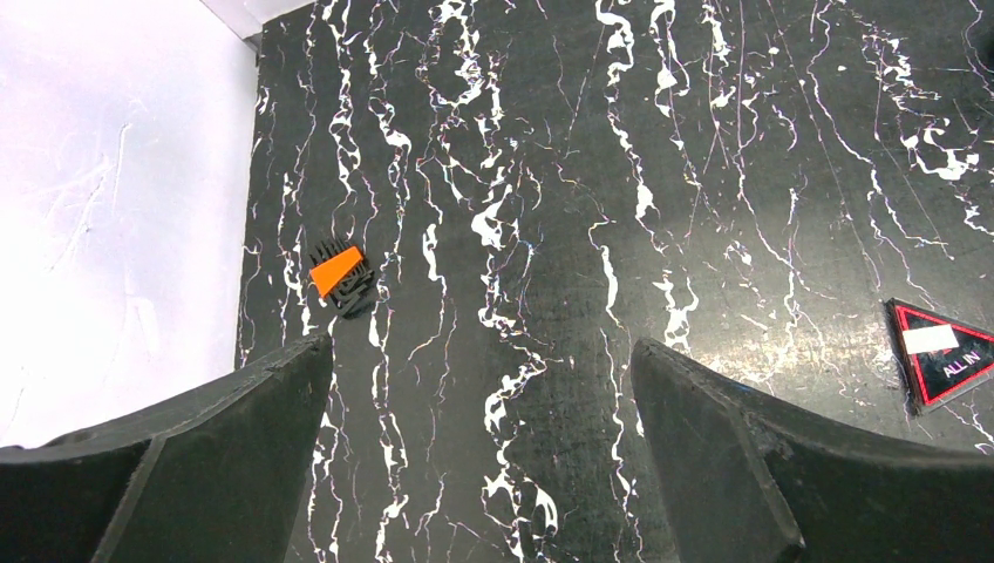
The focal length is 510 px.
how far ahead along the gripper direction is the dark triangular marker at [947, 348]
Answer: about 7.5 cm
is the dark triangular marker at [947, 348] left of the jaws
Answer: no
